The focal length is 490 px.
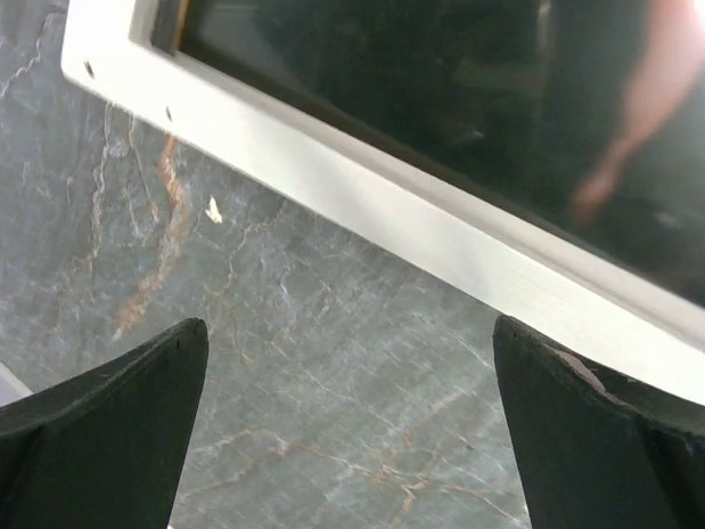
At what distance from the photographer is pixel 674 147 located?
0.151 metres

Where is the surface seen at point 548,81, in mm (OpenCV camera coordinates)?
(61, -57, 152)

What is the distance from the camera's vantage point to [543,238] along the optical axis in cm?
17.0

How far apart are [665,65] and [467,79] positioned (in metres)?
0.057

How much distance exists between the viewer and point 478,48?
0.503 feet

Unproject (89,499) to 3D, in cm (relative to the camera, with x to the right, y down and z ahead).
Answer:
(-4.5, 4.0, 8.3)

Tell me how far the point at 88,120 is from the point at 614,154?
7.82 inches

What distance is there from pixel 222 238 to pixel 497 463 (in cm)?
15.8

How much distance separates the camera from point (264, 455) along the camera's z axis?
0.852 feet

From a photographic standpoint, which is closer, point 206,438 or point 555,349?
point 555,349

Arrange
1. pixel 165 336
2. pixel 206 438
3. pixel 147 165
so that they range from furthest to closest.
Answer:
pixel 206 438
pixel 147 165
pixel 165 336

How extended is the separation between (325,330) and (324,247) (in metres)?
0.039

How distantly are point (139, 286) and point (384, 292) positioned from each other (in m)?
0.118

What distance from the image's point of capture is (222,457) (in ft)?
0.884

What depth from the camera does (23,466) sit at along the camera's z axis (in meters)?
0.067

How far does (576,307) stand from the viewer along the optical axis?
0.163m

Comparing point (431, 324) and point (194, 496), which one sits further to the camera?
point (194, 496)

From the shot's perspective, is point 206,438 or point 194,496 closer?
point 206,438

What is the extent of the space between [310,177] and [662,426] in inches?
5.24

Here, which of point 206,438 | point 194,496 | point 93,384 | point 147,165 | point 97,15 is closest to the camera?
point 93,384

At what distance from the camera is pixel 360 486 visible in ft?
0.826

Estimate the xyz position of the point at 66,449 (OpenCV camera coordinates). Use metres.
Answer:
(-0.045, 0.029, 0.077)

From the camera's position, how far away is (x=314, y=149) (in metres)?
0.170
